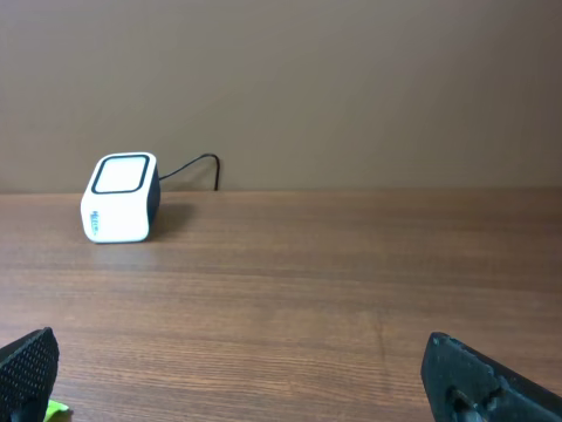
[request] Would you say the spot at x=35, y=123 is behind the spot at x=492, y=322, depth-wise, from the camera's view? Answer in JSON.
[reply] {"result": true}
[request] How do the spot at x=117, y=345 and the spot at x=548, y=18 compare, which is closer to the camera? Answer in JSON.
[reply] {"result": "spot at x=117, y=345"}
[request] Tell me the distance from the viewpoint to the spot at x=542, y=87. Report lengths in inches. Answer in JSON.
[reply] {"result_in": 21.6}
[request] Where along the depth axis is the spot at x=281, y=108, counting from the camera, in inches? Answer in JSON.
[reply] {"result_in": 22.4}
